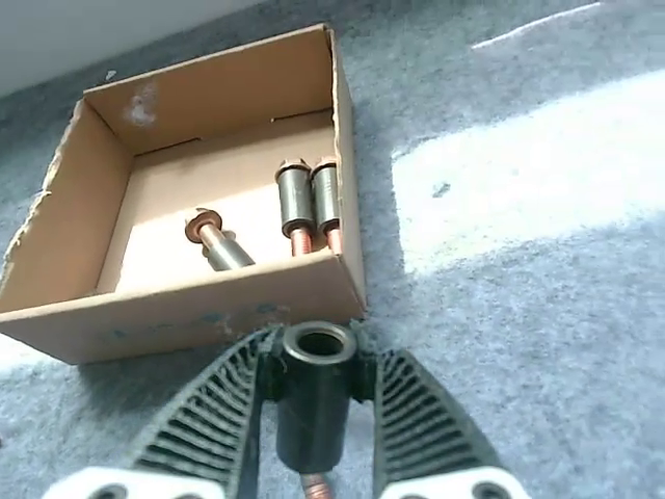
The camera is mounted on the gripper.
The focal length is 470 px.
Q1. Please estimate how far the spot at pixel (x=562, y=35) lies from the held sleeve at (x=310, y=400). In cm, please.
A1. 26.8 centimetres

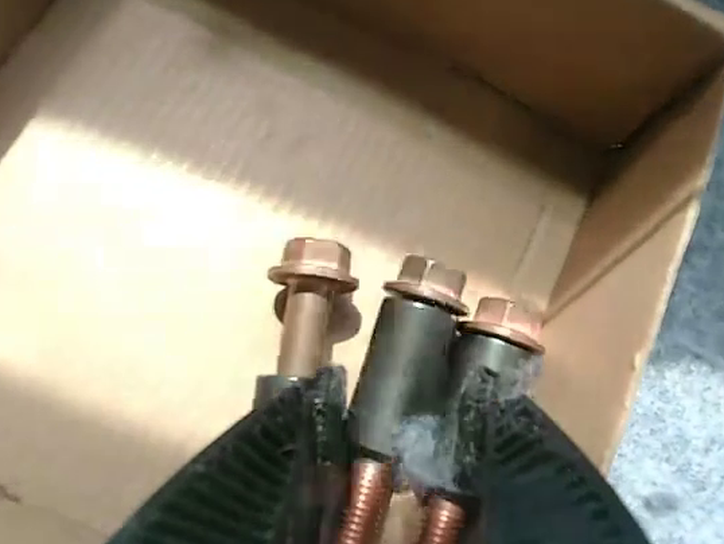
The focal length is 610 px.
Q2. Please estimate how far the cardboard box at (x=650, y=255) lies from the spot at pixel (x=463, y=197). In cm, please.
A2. 5.5 centimetres

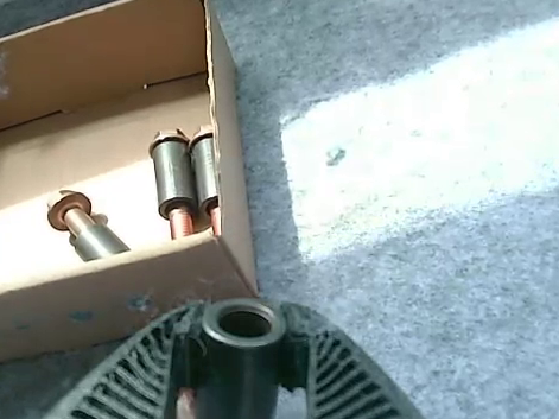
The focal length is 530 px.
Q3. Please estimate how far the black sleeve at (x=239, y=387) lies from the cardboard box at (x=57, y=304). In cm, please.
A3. 10.3 centimetres

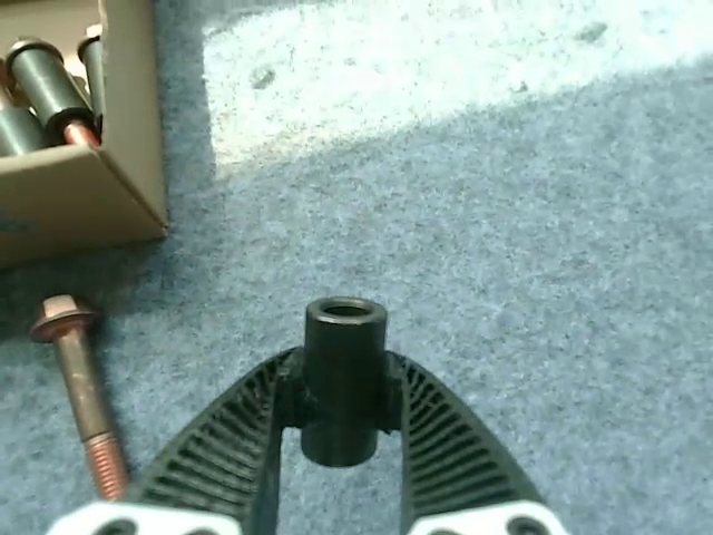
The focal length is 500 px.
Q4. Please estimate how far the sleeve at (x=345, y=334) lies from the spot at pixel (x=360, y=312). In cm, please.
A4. 1.1 centimetres

